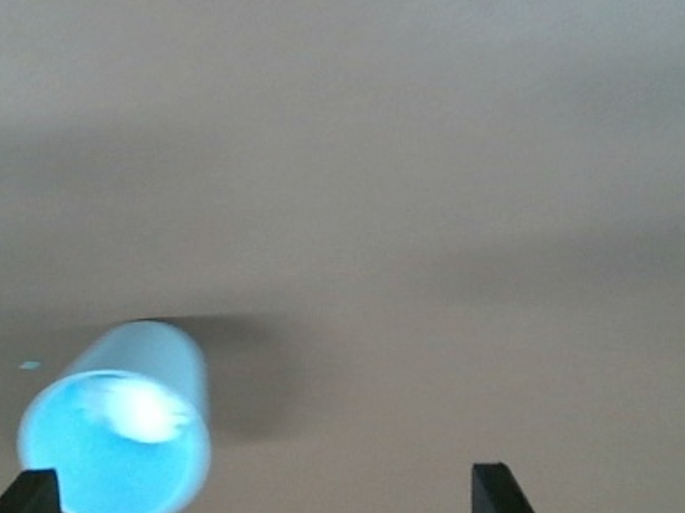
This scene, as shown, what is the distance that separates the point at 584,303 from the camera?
0.388 meters

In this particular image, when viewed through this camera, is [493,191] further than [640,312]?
No

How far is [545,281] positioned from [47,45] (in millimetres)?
282

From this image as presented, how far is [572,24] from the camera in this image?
0.341 m

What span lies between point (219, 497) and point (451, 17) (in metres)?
0.293

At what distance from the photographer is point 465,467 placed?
0.414 meters

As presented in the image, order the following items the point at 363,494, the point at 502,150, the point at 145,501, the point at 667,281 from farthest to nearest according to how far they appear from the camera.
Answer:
the point at 363,494, the point at 667,281, the point at 502,150, the point at 145,501

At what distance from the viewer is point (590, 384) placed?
1.324ft

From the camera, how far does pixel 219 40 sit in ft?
1.082

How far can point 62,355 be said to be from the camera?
371mm

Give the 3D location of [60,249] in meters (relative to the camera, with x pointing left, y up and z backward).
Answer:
(0.145, 0.004, -0.353)

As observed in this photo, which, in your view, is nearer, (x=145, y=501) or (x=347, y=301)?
(x=145, y=501)

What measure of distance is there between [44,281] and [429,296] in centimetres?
20.3

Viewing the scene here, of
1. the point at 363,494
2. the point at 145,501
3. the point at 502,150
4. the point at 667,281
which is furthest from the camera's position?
the point at 363,494

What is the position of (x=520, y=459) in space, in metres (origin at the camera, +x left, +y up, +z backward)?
(-0.103, -0.118, -0.415)

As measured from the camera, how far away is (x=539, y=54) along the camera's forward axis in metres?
0.345

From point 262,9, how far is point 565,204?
18.5 cm

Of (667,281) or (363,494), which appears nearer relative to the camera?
(667,281)

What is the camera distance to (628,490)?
42.8cm

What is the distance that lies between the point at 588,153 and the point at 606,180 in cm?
1.8

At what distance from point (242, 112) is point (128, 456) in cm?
17.6

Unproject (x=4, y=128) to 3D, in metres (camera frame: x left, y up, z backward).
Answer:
(0.166, 0.063, -0.333)

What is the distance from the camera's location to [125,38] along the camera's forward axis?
32.6 cm
